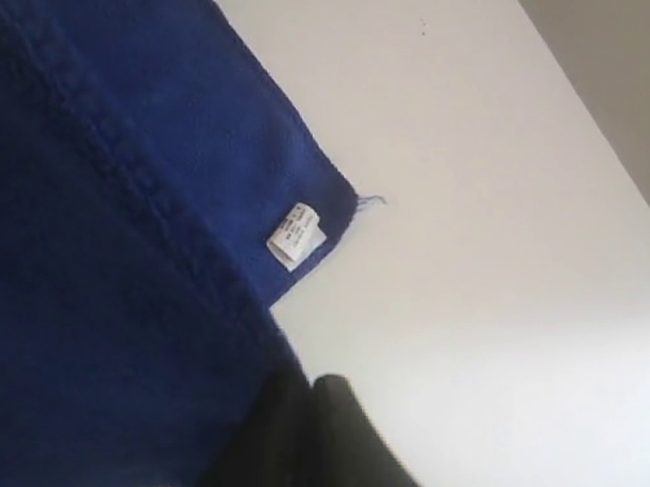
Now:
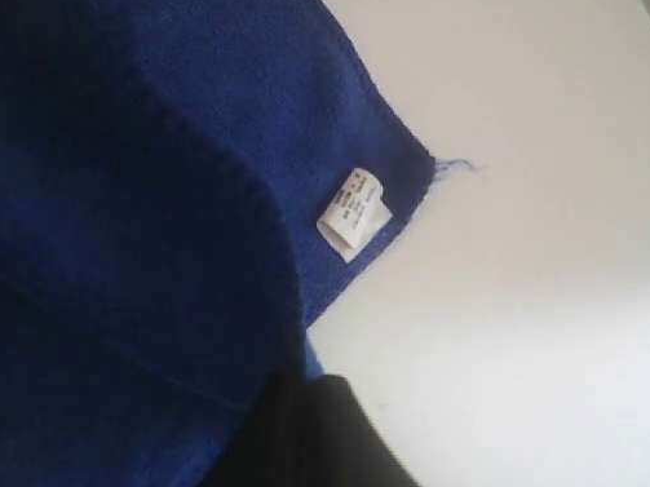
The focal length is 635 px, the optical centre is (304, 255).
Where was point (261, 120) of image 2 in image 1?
[226, 168]
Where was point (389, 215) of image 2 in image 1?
[324, 237]
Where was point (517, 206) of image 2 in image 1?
[433, 232]
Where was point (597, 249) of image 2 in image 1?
[504, 268]
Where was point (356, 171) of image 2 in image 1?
[297, 205]
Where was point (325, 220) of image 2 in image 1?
[272, 240]
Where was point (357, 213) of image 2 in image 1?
[297, 236]
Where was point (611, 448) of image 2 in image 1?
[511, 425]
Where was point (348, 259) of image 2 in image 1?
[290, 268]
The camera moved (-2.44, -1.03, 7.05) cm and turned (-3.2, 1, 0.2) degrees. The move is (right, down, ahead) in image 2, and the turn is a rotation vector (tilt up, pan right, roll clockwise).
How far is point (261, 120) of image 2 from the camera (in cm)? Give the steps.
Same point in image 1: (226, 168)
Lens distortion: small
With the camera's turn undone = (226, 168) rotated by (3.2, -1, -0.2) degrees = (214, 132)
Parallax in x = 214 - 261 = -47 px
Pixels from centre = 214 - 304 = -90 px
Depth = (focal length · move right - pixels from centre · move ahead) / parallax = (635 · (-2.44) - (-90) · 7.05) / (-47) = (-1549.4 - (-634.5)) / (-47) = -914.9 / (-47) = 19.5 cm
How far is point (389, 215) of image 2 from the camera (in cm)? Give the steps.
Same point in image 1: (324, 237)
Lens distortion: small
With the camera's turn undone = (324, 237) rotated by (3.2, -1, -0.2) degrees = (313, 201)
Parallax in x = 313 - 389 = -76 px
Pixels from centre = 313 - 304 = 9 px
Depth = (focal length · move right - pixels from centre · move ahead) / parallax = (635 · (-2.44) - 9 · 7.05) / (-76) = (-1549.4 - 63.45) / (-76) = -1612.85 / (-76) = 21.2 cm
